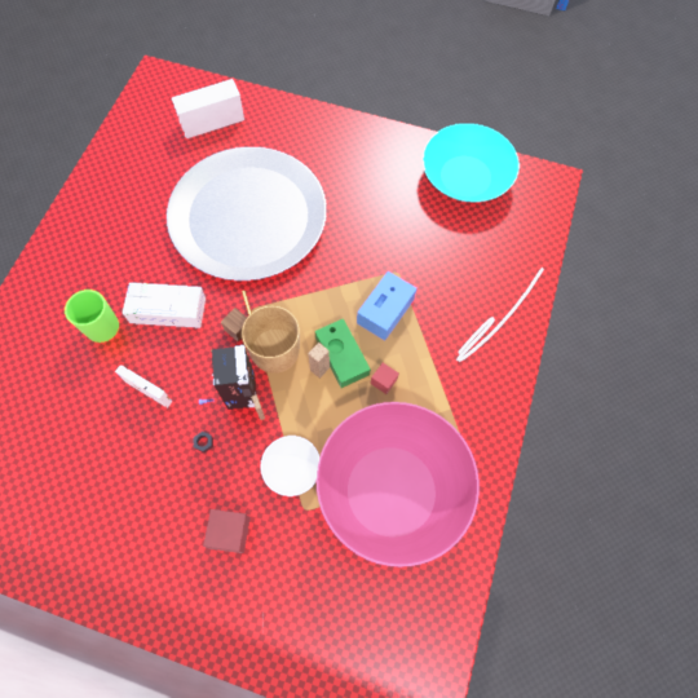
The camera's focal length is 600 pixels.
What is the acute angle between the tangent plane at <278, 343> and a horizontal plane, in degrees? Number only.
0
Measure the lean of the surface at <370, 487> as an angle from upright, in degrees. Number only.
90
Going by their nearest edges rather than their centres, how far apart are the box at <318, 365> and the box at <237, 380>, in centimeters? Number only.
8.4
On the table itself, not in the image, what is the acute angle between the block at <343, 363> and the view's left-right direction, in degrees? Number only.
64
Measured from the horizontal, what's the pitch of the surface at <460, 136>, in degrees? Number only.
48
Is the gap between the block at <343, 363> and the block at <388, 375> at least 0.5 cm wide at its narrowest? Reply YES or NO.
YES
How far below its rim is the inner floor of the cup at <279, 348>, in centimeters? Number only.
7.1
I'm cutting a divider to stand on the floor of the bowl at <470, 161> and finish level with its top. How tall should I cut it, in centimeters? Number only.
3.9
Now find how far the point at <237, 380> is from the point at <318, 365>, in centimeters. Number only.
12.6
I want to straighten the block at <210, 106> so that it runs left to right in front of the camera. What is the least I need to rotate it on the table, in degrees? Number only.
24
